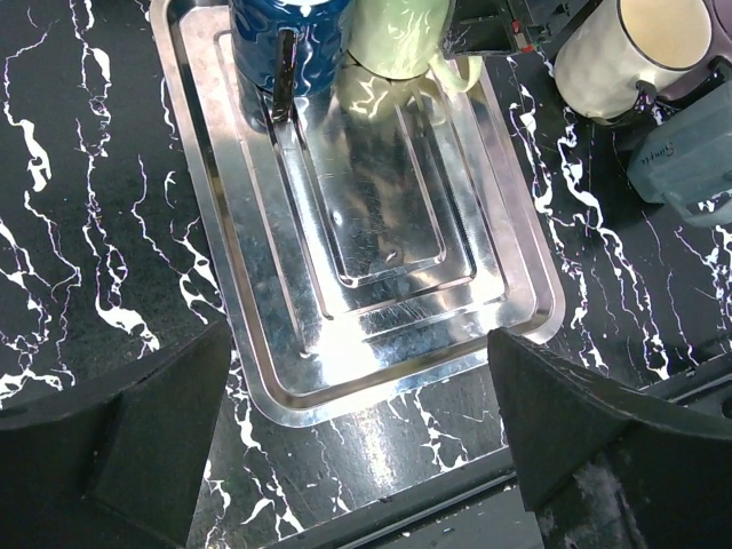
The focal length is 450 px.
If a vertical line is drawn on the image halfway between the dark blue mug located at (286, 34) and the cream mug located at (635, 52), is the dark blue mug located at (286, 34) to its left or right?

Left

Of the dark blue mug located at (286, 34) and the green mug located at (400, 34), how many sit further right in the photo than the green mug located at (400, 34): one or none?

None

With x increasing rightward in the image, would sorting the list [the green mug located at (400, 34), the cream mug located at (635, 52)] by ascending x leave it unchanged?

Yes

